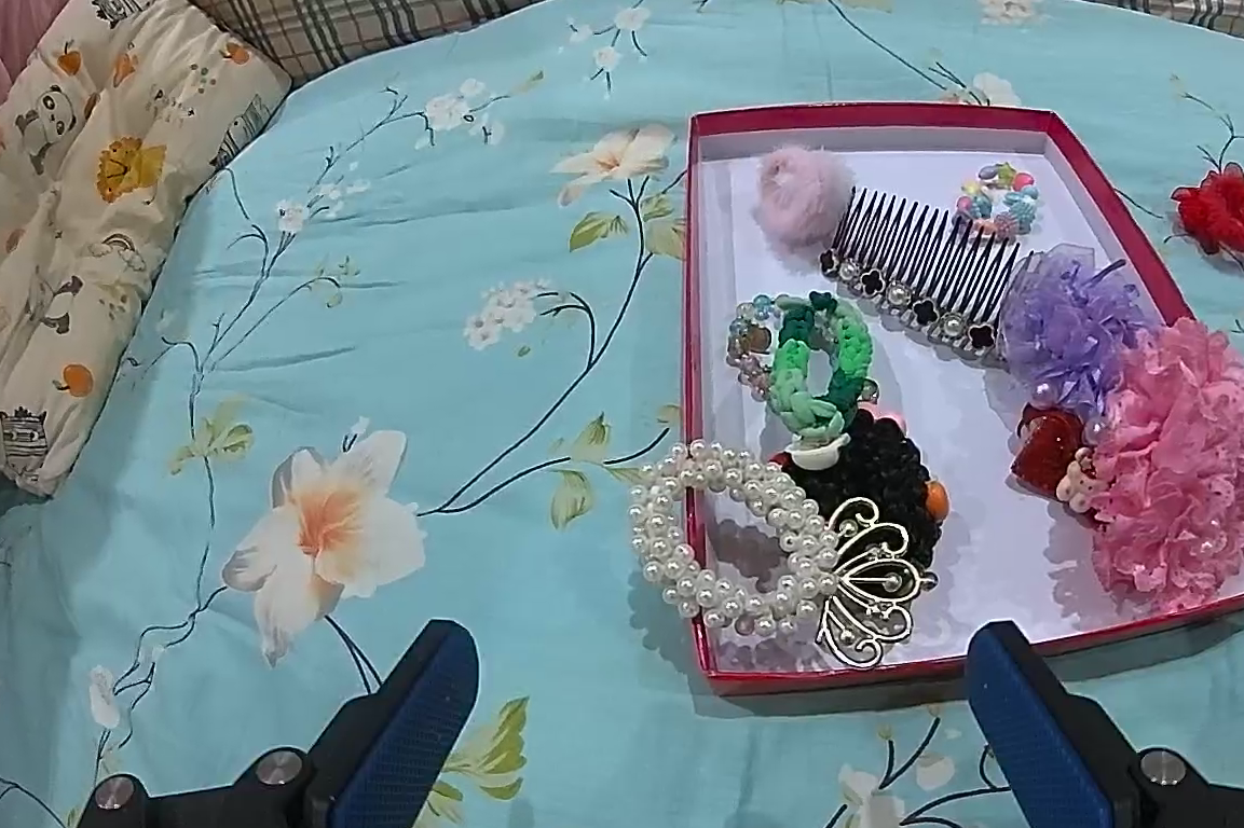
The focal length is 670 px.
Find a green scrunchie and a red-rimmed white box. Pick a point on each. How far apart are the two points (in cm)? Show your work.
Green scrunchie: pixel (815, 320), depth: about 25.4 cm
Red-rimmed white box: pixel (1012, 554), depth: about 20.9 cm
Gap across the image: about 10.6 cm
Depth gap = 25.4 - 20.9 = 4.5 cm
Distance = sqrt(gap across the image^2 + depth gap^2) = sqrt(10.6^2 + 4.5^2) = 11.5 cm
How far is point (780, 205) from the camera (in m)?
0.290
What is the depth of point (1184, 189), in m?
0.283
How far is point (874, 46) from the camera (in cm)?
35.6
